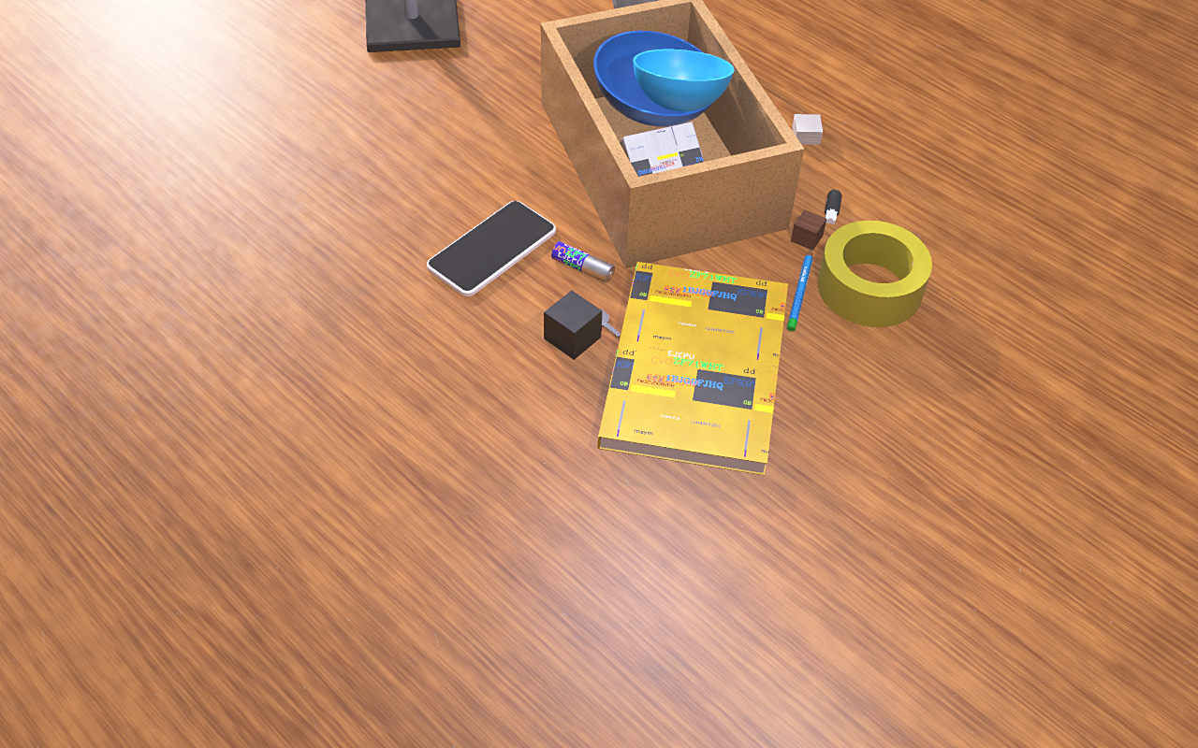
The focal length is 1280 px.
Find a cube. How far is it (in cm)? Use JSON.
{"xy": [573, 324], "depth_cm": 131.5}
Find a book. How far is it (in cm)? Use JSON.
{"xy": [696, 368], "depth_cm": 131.1}
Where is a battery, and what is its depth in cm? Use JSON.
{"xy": [583, 262], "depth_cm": 140.6}
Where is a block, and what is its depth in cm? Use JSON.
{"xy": [808, 229], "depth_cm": 143.4}
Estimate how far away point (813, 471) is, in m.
1.259
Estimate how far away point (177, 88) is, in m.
1.605
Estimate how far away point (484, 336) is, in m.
1.359
